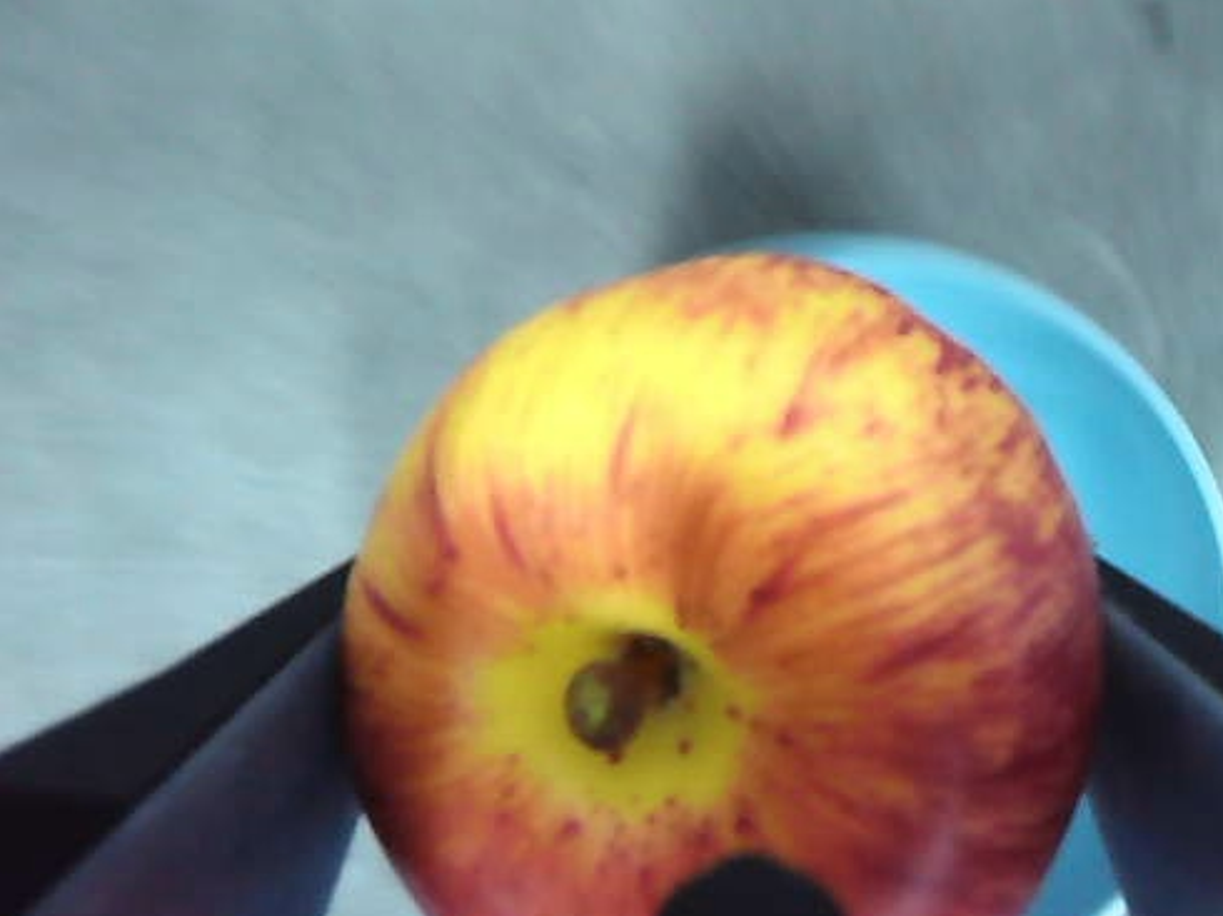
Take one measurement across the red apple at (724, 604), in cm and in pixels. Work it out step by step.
Real span ~ 6.4 cm
Endpoints: (345, 604), (1096, 604)
Span in the image = 1096 - 345 = 751 px
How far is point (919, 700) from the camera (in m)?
0.082
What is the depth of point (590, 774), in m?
0.087
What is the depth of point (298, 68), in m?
0.226
